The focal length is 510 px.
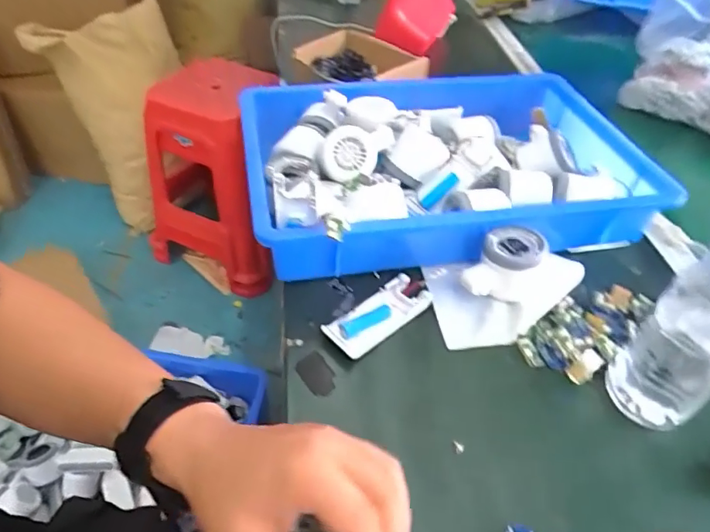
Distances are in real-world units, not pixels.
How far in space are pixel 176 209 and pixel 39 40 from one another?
562mm

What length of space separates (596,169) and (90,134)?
139.8 cm

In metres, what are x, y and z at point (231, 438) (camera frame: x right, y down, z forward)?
(-0.075, 0.104, 0.308)

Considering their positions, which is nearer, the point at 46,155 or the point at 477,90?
the point at 477,90

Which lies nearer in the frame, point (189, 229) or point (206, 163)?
point (206, 163)

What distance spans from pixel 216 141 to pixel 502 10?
2.202 ft

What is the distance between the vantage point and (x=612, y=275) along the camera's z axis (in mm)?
541

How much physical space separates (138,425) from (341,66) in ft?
2.034

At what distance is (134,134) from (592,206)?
1.249 metres

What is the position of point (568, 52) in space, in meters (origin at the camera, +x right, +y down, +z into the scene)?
(0.440, -0.441, 1.050)

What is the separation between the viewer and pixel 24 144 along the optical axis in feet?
5.125

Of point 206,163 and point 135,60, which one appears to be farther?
point 135,60

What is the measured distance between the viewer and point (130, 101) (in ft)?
4.431

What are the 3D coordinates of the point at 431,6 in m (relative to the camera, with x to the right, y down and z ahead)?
(0.143, -0.483, 0.948)

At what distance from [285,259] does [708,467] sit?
386 mm

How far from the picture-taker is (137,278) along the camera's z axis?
1.493 m

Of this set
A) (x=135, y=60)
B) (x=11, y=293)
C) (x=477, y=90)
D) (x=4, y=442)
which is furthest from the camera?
(x=135, y=60)

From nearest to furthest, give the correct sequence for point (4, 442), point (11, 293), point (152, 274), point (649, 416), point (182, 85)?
point (11, 293) < point (649, 416) < point (4, 442) < point (182, 85) < point (152, 274)

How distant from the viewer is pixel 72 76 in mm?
1384

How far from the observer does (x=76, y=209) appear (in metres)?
1.602

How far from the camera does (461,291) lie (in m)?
0.503

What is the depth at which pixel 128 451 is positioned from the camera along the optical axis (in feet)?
1.088

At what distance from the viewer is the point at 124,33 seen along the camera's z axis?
1334mm
